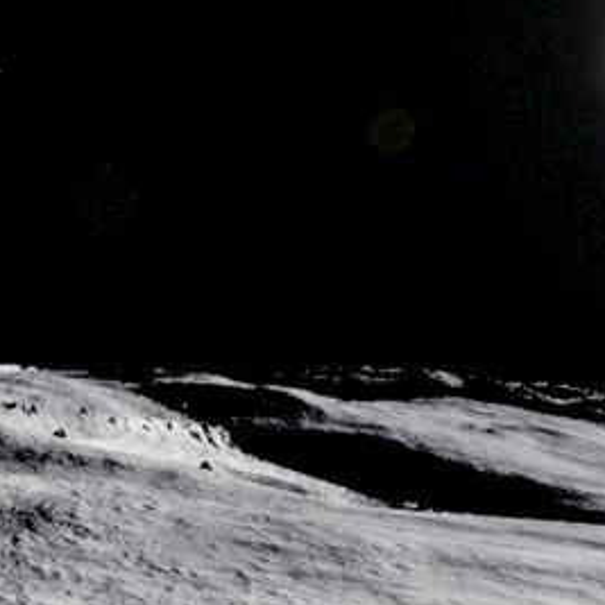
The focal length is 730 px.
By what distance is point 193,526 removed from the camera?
173ft

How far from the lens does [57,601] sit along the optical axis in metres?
31.5

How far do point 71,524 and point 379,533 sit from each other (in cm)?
2433

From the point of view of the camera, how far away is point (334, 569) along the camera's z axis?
4502 cm

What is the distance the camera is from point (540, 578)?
4916cm

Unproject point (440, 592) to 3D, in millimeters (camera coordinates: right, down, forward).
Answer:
(6955, 14443, 41759)

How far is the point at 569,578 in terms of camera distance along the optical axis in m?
50.2

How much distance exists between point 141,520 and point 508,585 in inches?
931

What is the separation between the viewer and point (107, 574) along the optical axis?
123 ft

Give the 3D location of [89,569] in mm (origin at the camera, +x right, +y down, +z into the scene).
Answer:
(-10568, 12522, 38050)

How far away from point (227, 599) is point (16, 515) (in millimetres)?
20635

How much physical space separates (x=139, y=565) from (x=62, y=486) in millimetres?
23527

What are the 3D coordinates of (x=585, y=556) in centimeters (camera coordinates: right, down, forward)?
(2688, 2328, 7742)

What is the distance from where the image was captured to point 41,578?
35.3 m

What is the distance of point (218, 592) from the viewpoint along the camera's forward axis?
36080 mm

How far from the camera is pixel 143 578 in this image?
37.4 meters

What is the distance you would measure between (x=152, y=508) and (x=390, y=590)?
22377 millimetres
